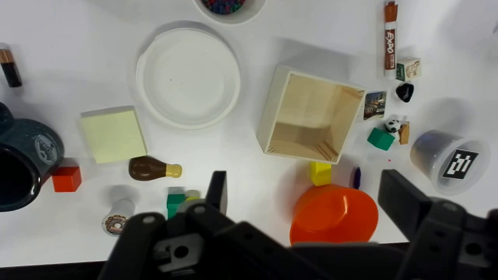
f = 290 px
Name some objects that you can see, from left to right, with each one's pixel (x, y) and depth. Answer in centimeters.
brown Expo marker: [8, 65]; 37.2 cm
dark blue mug: [30, 151]; 35.8 cm
red cube: [65, 179]; 43.1 cm
yellow sticky note pad: [117, 136]; 43.9 cm
brown bottle toy: [145, 168]; 46.5 cm
green cube: [174, 201]; 49.6 cm
white paper plate: [186, 78]; 43.4 cm
wooden box: [306, 116]; 49.9 cm
orange bowl: [332, 213]; 59.4 cm
green cube: [381, 139]; 52.6 cm
brown Expo marker: [388, 49]; 46.3 cm
toy soccer ball: [391, 126]; 53.0 cm
clear plastic cup: [433, 153]; 52.6 cm

